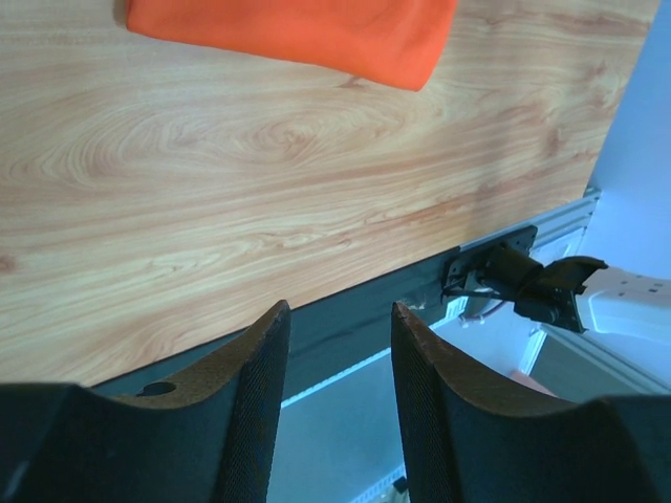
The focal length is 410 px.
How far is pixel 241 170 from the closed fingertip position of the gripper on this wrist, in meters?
0.182

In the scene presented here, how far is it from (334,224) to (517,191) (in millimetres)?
302

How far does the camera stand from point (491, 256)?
555 mm

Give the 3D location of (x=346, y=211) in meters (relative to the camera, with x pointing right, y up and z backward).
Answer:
(0.003, 0.040, -0.377)

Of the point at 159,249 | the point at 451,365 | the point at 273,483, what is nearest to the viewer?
the point at 451,365

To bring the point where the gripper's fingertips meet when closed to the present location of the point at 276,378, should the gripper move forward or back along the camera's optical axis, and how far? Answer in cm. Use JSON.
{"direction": "back", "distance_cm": 3.4}

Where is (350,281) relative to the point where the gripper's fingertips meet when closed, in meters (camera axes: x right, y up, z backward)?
(0.009, -0.007, -0.278)

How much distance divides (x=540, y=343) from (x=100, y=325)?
876mm

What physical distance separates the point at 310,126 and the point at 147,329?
0.199m

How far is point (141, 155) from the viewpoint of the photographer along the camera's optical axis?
250mm

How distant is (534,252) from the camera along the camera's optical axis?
2.166 ft

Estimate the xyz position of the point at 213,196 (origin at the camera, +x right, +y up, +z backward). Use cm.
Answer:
(-9.2, 4.1, -29.1)

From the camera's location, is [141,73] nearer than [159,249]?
Yes

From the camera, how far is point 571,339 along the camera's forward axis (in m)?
0.844

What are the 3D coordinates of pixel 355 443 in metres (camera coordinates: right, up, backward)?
(0.019, -0.277, -0.595)

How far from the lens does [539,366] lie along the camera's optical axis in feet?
3.029

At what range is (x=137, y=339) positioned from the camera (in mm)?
308

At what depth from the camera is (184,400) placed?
0.198ft

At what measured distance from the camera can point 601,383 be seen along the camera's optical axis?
81.3 centimetres

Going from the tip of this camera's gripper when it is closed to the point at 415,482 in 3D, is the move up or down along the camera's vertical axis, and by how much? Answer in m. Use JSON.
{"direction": "down", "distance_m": 0.034}

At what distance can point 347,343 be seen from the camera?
466mm

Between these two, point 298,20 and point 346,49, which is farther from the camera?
point 346,49

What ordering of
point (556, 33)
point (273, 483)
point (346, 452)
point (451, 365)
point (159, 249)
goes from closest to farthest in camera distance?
1. point (451, 365)
2. point (159, 249)
3. point (556, 33)
4. point (273, 483)
5. point (346, 452)

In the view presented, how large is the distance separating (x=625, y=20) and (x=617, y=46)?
29 mm

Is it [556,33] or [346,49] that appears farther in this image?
[556,33]

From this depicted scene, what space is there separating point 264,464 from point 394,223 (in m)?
0.343

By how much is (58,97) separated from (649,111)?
769 mm
